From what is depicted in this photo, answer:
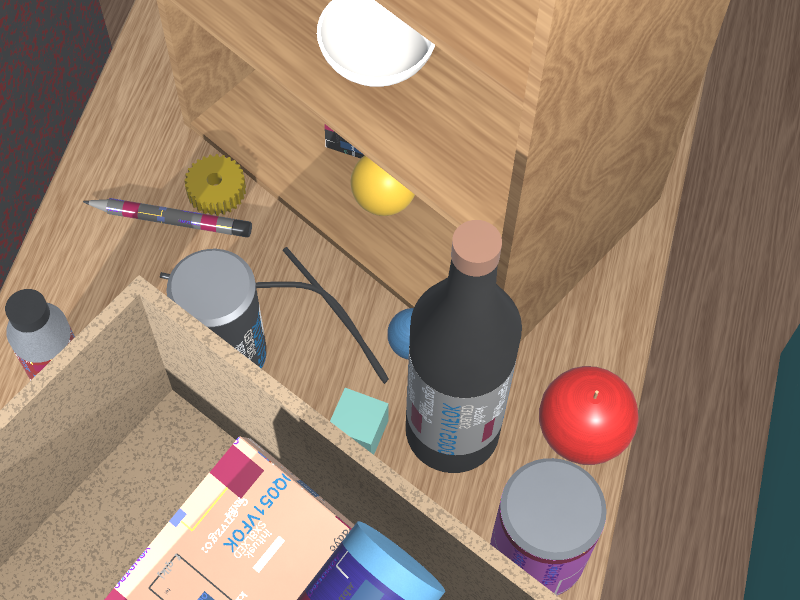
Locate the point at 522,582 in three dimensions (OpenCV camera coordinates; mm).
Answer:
(77, 178, 842)

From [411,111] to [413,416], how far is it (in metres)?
0.227

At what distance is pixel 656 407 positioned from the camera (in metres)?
2.018

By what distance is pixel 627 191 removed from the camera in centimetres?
106.4

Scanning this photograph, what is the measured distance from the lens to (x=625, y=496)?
1952 millimetres

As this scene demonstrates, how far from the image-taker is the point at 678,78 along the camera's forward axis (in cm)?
96.5

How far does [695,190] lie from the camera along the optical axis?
2.197m

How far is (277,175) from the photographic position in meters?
1.169

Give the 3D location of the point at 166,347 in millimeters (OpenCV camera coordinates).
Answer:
(-174, 35, 993)

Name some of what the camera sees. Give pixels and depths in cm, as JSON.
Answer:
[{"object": "marker", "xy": [173, 216], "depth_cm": 114.4}]

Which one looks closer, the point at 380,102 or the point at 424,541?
the point at 424,541

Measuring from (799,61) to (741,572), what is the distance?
3.053 feet

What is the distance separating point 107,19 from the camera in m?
2.344

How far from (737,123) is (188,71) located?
135.5cm

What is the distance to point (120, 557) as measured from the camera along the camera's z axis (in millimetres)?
1016

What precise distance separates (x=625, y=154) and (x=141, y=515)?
1.509 ft

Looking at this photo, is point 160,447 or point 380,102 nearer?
point 380,102

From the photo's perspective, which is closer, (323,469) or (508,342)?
(508,342)
